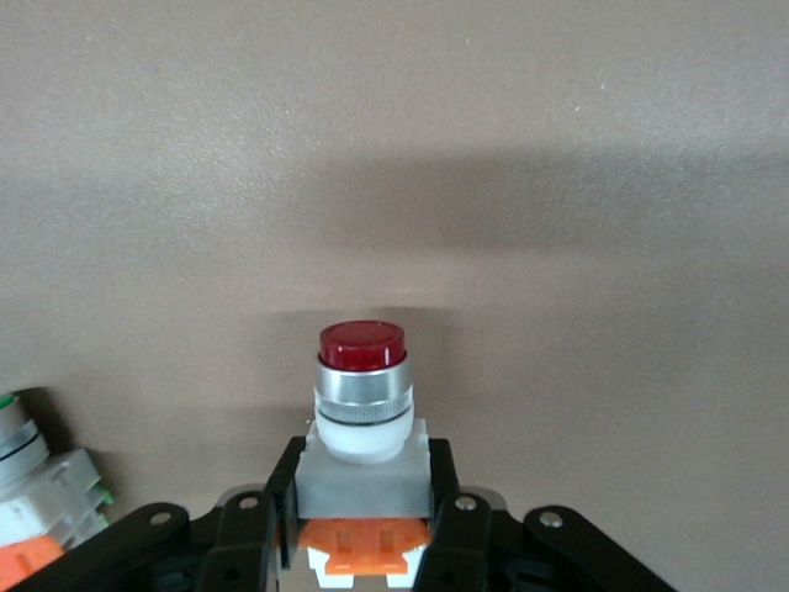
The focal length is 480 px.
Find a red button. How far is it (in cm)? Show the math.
Location: (354, 345)
Edges: (321, 345), (403, 345)
Size in the image = 403 - 321 = 82 px
True size ≈ 2.2 cm
Depth = focal length × true size / size in the image = 480 × 2.2 / 82 = 12.9 cm
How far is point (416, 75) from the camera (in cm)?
14.6
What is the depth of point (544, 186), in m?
0.154
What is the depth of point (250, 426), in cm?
17.3
